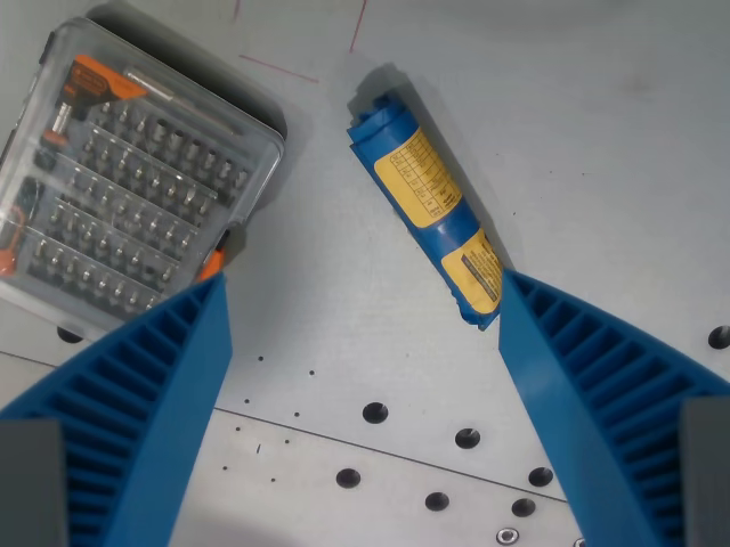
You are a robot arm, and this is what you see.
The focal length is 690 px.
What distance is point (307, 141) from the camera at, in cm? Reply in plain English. The range from the camera to point (307, 141) is 41 centimeters.
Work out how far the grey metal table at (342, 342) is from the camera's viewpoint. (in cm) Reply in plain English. The distance from the camera to the grey metal table at (342, 342) is 46 centimeters.
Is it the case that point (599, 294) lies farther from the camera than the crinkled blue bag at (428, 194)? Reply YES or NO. YES.
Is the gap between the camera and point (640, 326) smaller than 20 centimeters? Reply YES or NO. NO.
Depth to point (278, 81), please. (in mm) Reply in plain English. Point (278, 81) lies at roughly 390 millimeters from the camera.
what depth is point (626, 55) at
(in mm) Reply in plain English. Measured from the camera, point (626, 55) is 385 millimeters away.
